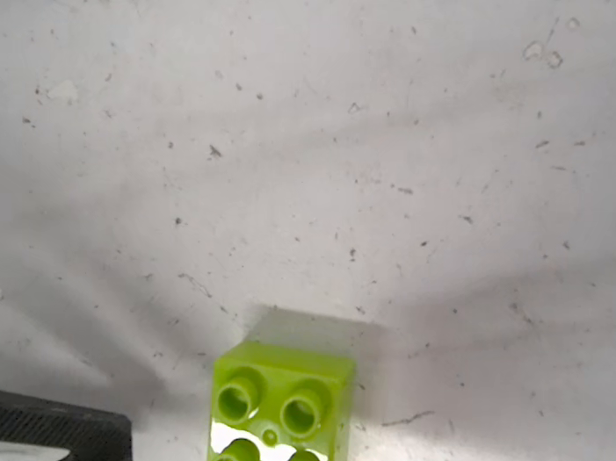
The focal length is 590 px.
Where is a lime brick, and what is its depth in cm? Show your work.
Location: (280, 407)
Endpoints: (210, 415), (348, 428)
Apparent span = sqrt((348 - 210)^2 + (428 - 415)^2) = 139 px
Real span ≈ 3.2 cm
Depth = focal length * real span / apparent span = 590 * 3.2 / 139 = 13.6 cm
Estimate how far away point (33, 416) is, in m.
0.141
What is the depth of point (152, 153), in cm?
16.0
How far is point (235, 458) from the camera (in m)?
0.138
